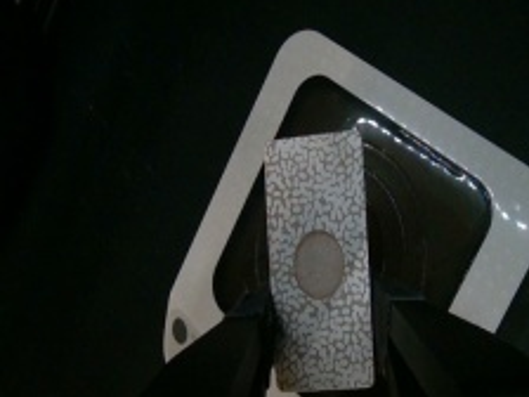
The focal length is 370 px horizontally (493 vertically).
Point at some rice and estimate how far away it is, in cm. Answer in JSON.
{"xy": [315, 261], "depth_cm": 12.9}
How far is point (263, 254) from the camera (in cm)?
22.5
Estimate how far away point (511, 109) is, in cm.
19.1
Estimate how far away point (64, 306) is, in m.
0.305
